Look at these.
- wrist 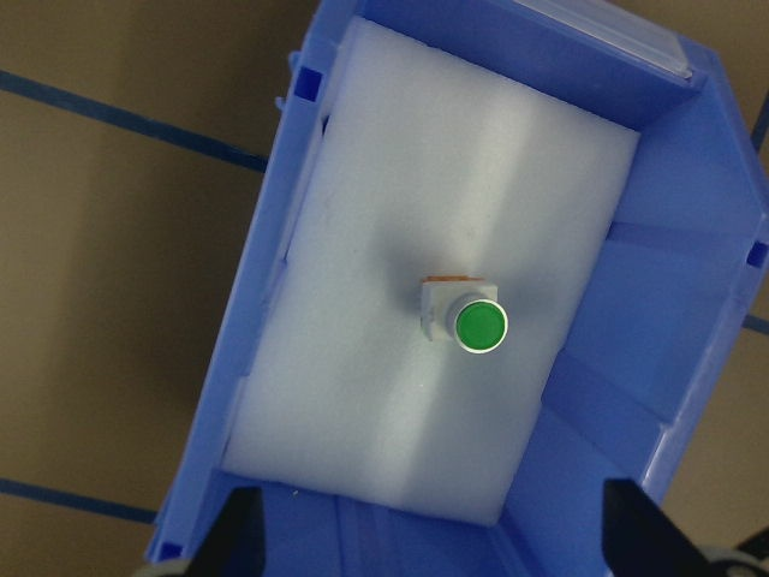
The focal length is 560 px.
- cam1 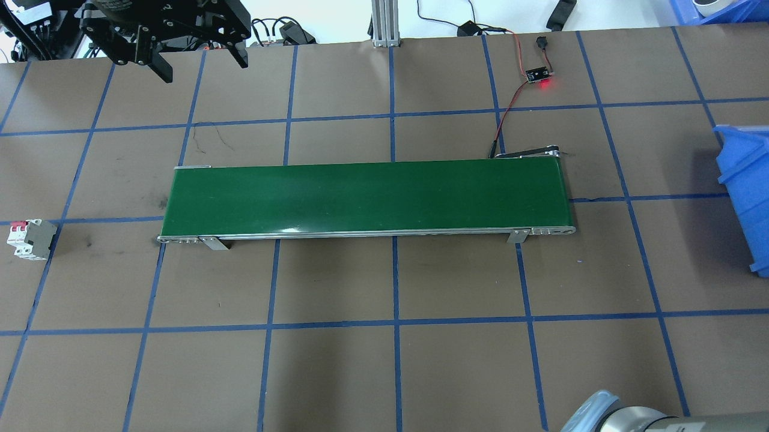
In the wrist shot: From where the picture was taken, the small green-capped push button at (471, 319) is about 33.0 cm away.
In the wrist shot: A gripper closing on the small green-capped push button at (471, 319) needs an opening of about 3.2 cm.
